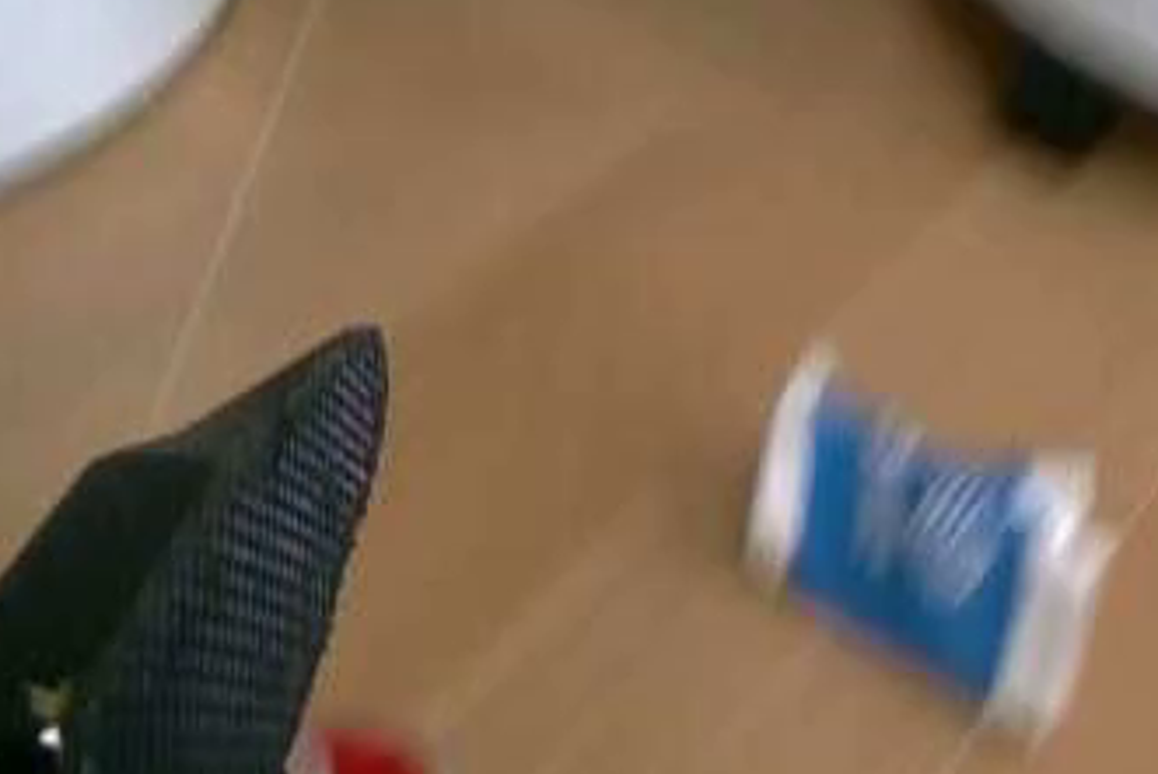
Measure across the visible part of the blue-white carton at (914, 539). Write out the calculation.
Physical size: about 12.4 cm
Endpoints: (757, 476), (1094, 613)
Size in pixels = sqrt((1094 - 757)^2 + (613 - 476)^2) = 364 px
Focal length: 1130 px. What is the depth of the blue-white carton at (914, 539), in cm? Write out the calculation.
Distance = focal length * physical size / size in pixels = 1130 * 12.4 / 364 = 38.5 cm
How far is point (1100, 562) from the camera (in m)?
0.444
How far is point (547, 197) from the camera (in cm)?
56.2
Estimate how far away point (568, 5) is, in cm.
65.4
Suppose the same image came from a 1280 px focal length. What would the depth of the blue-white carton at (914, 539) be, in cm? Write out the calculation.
Distance = focal length * physical size / size in pixels = 1280 * 12.4 / 364 = 43.6 cm
